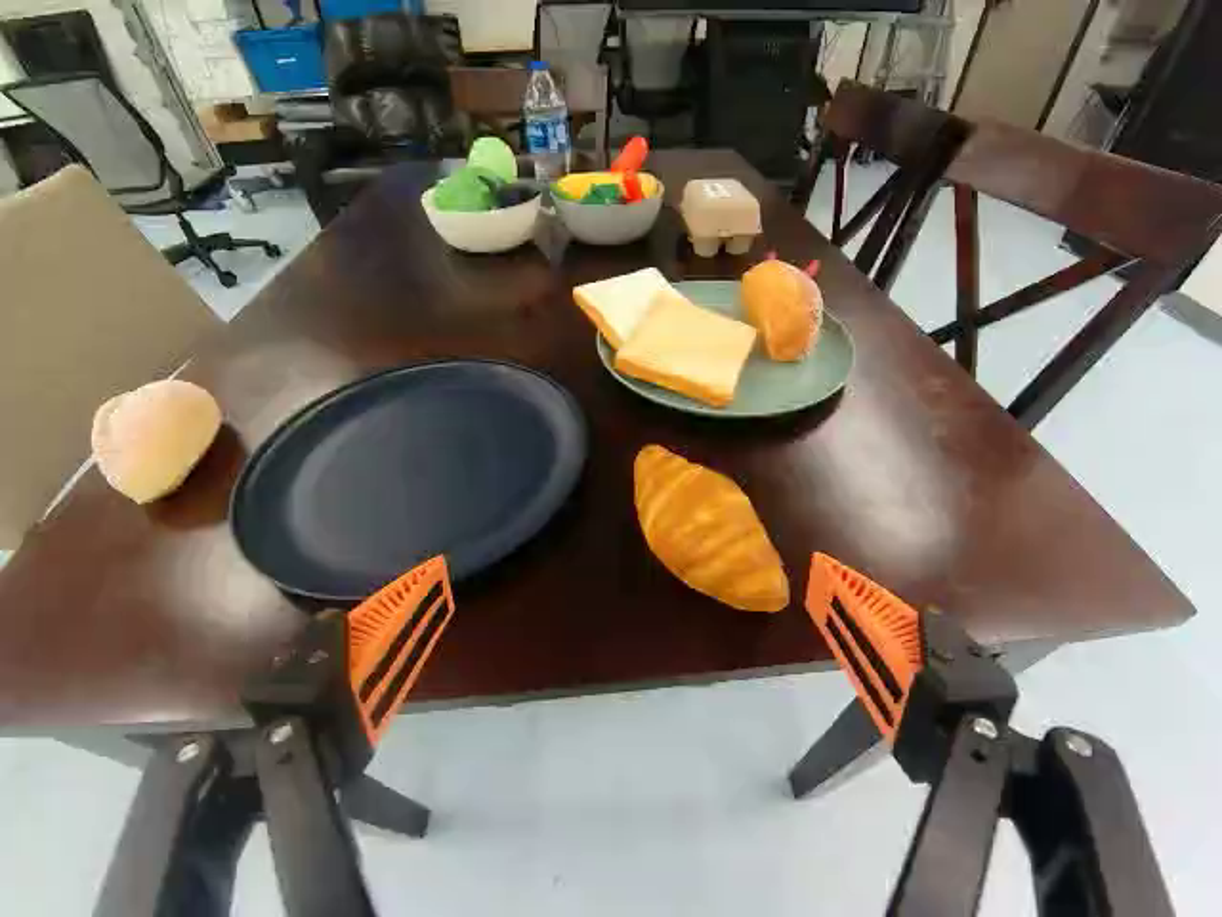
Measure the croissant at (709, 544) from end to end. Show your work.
True size: about 12.7 cm
Edges: (657, 445), (745, 610)
Size in pixels = sqrt((745 - 657)^2 + (610 - 445)^2) = 187 px
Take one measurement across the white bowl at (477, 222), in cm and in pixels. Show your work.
True size: about 12.9 cm
Edges: (431, 220), (534, 225)
Size in pixels = sqrt((534 - 431)^2 + (225 - 220)^2) = 103 px
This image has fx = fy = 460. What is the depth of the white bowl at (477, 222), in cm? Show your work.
Depth = focal length * true size / size in pixels = 460 * 12.9 / 103 = 57.6 cm
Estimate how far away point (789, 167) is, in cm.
322.0
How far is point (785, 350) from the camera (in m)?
0.440
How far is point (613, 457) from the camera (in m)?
0.367
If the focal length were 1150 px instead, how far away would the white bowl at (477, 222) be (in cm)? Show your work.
Depth = focal length * true size / size in pixels = 1150 * 12.9 / 103 = 144.0 cm
